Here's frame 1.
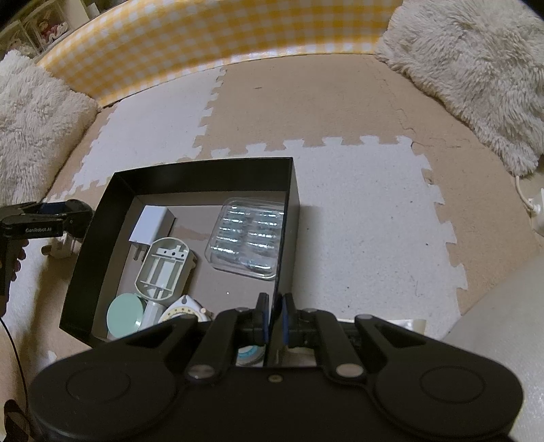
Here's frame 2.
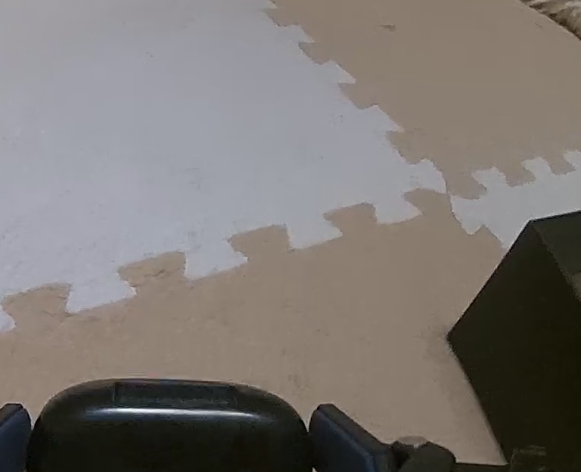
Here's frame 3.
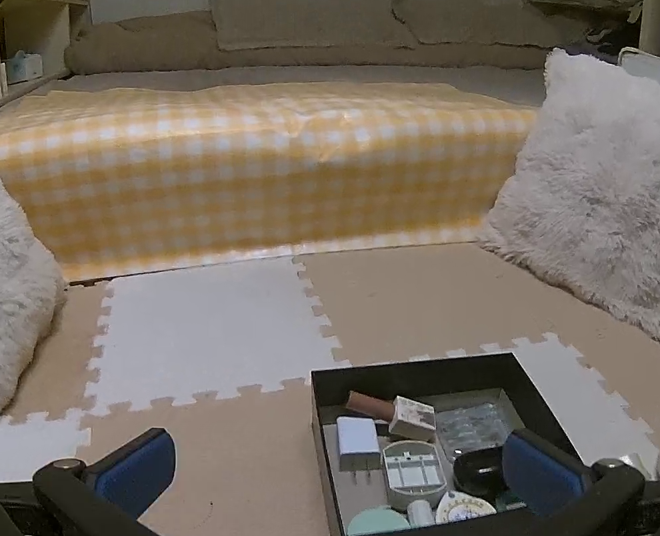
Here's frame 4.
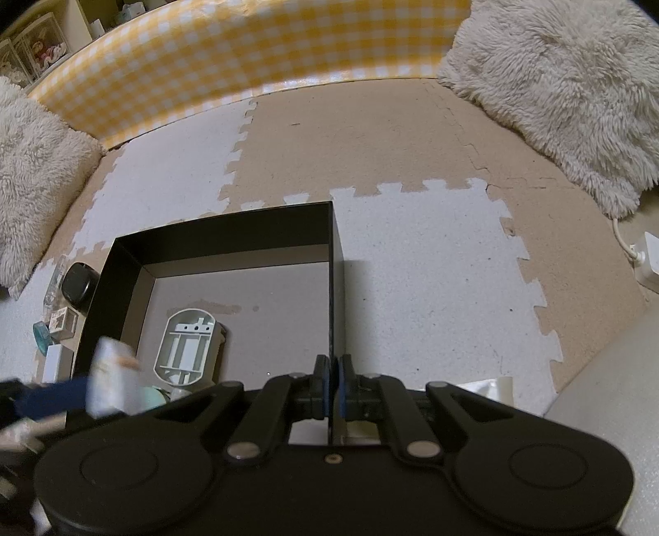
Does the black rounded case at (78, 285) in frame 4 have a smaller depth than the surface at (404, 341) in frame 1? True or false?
False.
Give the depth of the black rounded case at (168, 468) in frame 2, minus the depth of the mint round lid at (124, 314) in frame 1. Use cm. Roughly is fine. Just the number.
-9
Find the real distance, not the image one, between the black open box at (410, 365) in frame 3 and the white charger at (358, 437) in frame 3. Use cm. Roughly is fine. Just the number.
8
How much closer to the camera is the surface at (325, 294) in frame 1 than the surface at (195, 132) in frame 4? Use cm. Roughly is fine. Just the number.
22
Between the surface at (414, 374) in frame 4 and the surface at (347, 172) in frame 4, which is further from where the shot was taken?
surface at (347, 172) in frame 4
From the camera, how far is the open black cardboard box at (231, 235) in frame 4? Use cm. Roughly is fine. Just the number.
23
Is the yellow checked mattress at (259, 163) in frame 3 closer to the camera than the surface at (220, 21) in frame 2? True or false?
False.
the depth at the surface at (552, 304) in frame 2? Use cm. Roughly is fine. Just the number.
17
